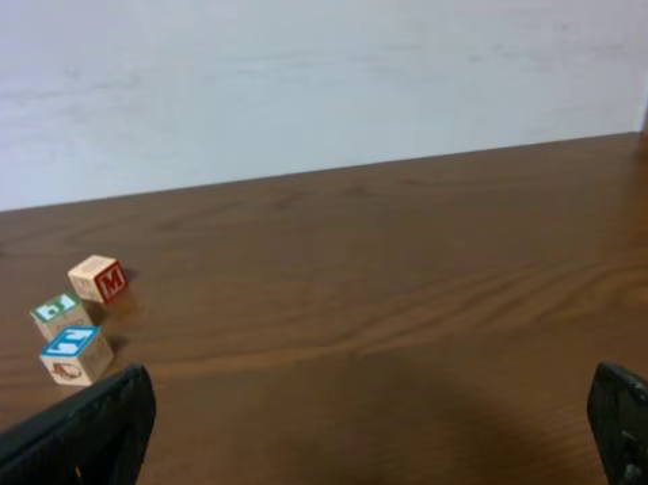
Operator: Please estimate how far the pale block at (76, 356) lies ahead of the gripper tips along its pointing axis. I need it in cm. Answer in JSON.
Robot: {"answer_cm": 17.1}
Operator: With respect to the gripper, is the pale block at (76, 356) located on the left or on the right? Answer in JSON.
Robot: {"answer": "left"}
